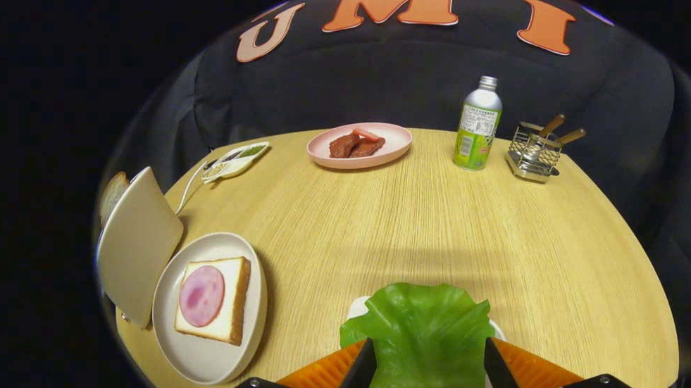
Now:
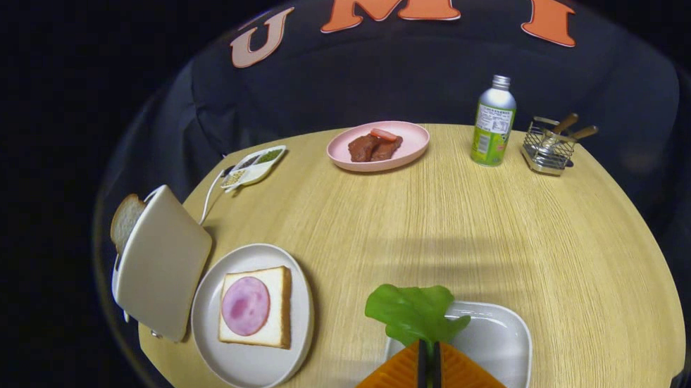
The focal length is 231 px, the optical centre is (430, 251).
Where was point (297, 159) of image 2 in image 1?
[278, 155]
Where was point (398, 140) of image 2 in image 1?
[380, 141]
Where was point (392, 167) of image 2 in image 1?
[370, 166]
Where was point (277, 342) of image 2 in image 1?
[226, 336]
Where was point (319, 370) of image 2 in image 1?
[268, 370]
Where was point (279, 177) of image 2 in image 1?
[258, 172]
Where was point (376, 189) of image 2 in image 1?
[351, 186]
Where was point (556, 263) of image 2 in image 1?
[538, 268]
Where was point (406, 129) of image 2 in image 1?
[389, 131]
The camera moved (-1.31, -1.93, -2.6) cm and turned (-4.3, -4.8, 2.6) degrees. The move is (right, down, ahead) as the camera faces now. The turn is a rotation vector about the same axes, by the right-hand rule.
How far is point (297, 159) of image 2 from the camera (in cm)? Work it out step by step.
In image 1: (278, 155)
Lens distortion: too large to triangulate
Depth: about 42.3 cm
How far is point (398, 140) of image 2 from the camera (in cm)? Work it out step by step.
In image 1: (380, 141)
Lens distortion: too large to triangulate
Depth: about 43.4 cm
